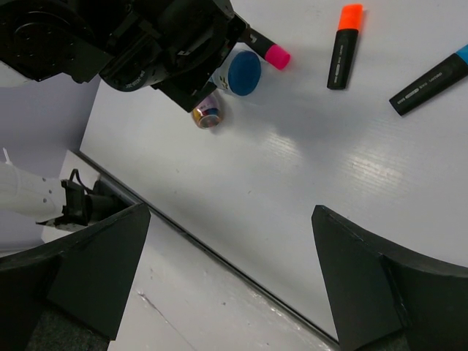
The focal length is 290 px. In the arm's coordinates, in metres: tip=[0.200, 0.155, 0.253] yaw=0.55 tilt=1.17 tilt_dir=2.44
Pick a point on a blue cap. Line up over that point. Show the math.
Blue cap: pixel (244, 73)
Where the gripper would land: (355, 221)
Gap right in the image ≈ -0.128 m
Gap up in the image ≈ 0.211 m
Image right, in the arm's axes = (cos(yaw), sin(yaw)) = (cos(0.55), sin(0.55)) = (0.853, 0.523)
Image up, in the arm's axes = (-sin(yaw), cos(yaw)) = (-0.523, 0.853)
Move = gap right * image right + gap up * image up = -0.128 * (0.853, 0.523) + 0.211 * (-0.523, 0.853) = (-0.220, 0.113) m
Target = tip + move = (0.200, 0.155) + (-0.220, 0.113) = (-0.020, 0.268) m
Distance to move = sqrt((-0.220)^2 + 0.113^2) = 0.247 m
Lined up before the move (within 0.02 m)? 0.247 >= 0.02, so no
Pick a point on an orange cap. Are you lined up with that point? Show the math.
Orange cap: pixel (352, 14)
Where the gripper would land: (355, 221)
Gap right in the image ≈ 0.021 m
Gap up in the image ≈ 0.254 m
Image right, in the arm's axes = (cos(yaw), sin(yaw)) = (cos(0.55), sin(0.55)) = (0.853, 0.523)
Image up, in the arm's axes = (-sin(yaw), cos(yaw)) = (-0.523, 0.853)
Move = gap right * image right + gap up * image up = 0.021 * (0.853, 0.523) + 0.254 * (-0.523, 0.853) = (-0.115, 0.228) m
Target = tip + move = (0.200, 0.155) + (-0.115, 0.228) = (0.085, 0.383) m
Distance to move = sqrt((-0.115)^2 + 0.228^2) = 0.255 m
Lined up (within 0.02 m)? 0.255 >= 0.02, so no
